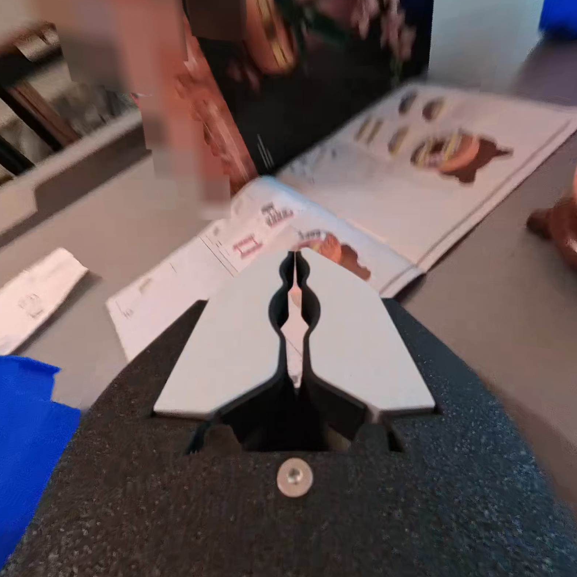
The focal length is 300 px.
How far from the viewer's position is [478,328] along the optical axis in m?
0.166

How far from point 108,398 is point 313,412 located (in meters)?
0.122

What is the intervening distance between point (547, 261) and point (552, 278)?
0.012m

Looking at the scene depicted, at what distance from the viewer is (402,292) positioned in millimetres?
190

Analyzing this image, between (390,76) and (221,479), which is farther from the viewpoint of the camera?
(390,76)

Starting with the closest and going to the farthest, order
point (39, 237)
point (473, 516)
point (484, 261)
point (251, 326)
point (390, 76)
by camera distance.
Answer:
point (473, 516) < point (251, 326) < point (484, 261) < point (390, 76) < point (39, 237)

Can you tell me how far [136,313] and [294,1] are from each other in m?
0.272

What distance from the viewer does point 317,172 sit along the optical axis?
279mm

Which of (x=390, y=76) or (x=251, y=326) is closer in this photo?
(x=251, y=326)

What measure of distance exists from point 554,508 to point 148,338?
236mm

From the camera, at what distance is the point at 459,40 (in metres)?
0.334

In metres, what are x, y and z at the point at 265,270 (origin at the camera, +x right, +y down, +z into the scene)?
(-0.009, -0.007, 0.110)

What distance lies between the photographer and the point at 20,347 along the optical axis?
0.267 metres

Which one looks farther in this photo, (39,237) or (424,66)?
(39,237)

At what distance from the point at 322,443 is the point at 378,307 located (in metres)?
0.102

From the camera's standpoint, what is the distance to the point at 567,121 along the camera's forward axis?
223 millimetres

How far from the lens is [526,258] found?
7.01 inches

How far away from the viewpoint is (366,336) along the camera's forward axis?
0.082 m

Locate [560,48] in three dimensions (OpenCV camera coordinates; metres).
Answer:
(0.270, -0.239, 0.273)

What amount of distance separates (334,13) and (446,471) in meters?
0.312

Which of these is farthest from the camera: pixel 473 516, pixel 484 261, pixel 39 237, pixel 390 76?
pixel 39 237

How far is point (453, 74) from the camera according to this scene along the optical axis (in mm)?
301

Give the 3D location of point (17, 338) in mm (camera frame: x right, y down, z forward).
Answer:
(-233, 42, 263)
